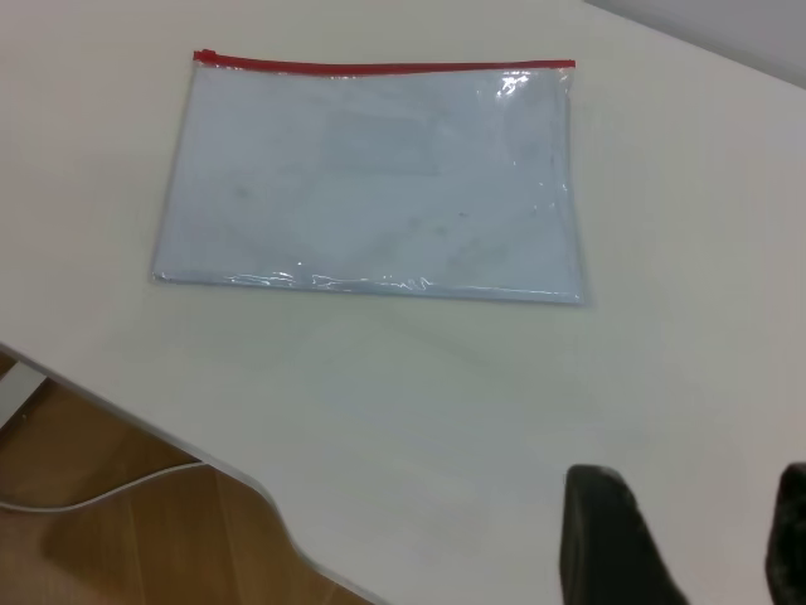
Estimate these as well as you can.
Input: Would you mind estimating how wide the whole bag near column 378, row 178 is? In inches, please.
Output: About 12.5 inches.
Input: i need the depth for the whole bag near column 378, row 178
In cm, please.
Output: About 61.3 centimetres.
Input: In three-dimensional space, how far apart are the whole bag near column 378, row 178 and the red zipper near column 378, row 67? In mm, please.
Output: About 127 millimetres.
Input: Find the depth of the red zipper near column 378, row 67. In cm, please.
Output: About 67.8 centimetres.
